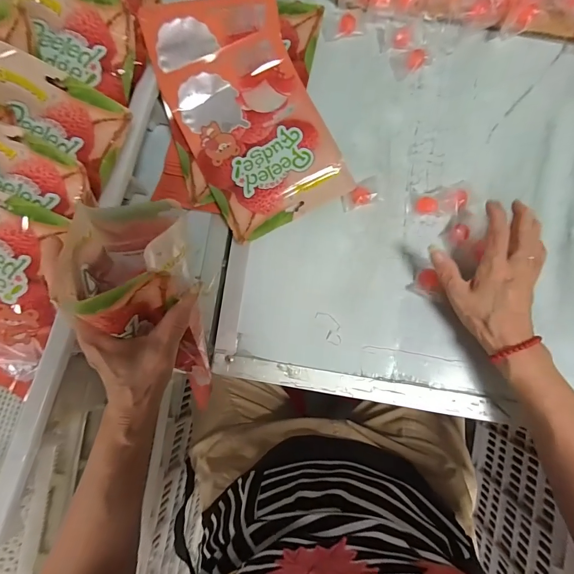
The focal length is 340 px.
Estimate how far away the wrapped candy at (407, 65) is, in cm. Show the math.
Edges: (392, 71), (428, 51)
Actual span ~ 5.0 cm
Span in pixels = sqrt((428 - 392)**2 + (71 - 51)**2) = 41 px
Distance from the camera = focal length * actual span / span in pixels = 340 * 5.0 / 41 = 41.5 cm
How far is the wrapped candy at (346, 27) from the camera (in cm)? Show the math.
Edges: (322, 29), (364, 20)
Actual span ~ 5.5 cm
Span in pixels = sqrt((364 - 322)**2 + (29 - 20)**2) = 43 px
Distance from the camera = focal length * actual span / span in pixels = 340 * 5.5 / 43 = 43.5 cm
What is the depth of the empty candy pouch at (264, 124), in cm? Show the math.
Edges: (157, 42), (255, 239)
Actual span ~ 26.3 cm
Span in pixels = sqrt((255 - 157)**2 + (239 - 42)**2) = 220 px
Distance from the camera = focal length * actual span / span in pixels = 340 * 26.3 / 220 = 40.6 cm
